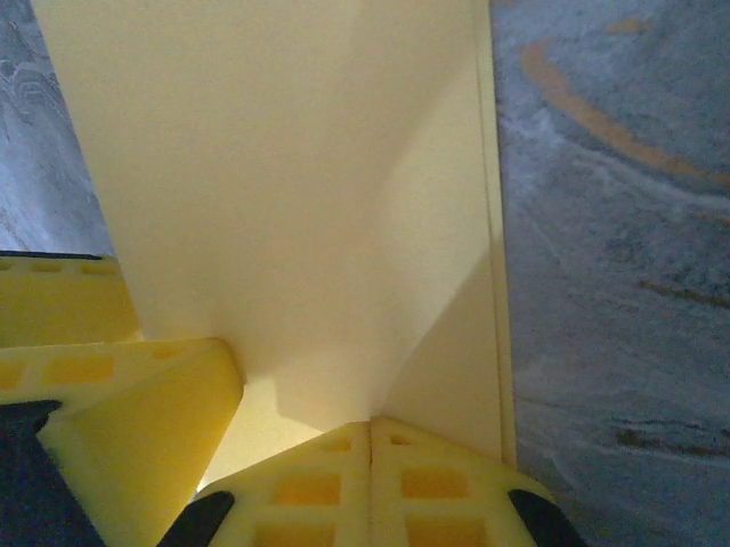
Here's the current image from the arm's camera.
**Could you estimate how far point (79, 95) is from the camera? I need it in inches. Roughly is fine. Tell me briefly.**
The camera is 4 inches from point (79, 95).

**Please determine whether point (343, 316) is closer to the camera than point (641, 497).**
No.

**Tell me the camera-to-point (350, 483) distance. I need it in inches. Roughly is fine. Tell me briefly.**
Close to 3 inches.

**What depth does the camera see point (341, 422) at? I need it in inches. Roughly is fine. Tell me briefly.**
I'd estimate 4 inches.

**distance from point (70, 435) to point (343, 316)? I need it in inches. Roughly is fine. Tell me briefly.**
That's roughly 2 inches.

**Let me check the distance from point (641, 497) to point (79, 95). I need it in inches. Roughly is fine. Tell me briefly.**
5 inches or so.

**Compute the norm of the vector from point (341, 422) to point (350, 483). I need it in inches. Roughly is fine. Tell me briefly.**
roughly 1 inch

